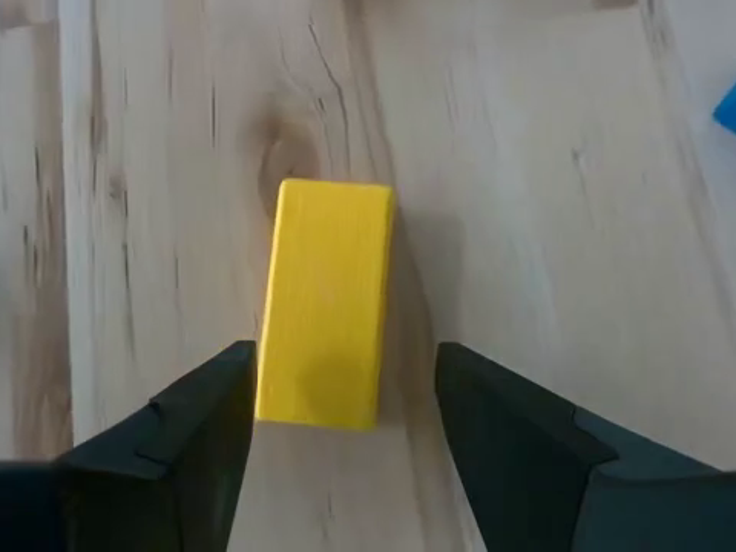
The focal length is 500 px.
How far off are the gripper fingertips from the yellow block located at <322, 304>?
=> 1.6 centimeters.
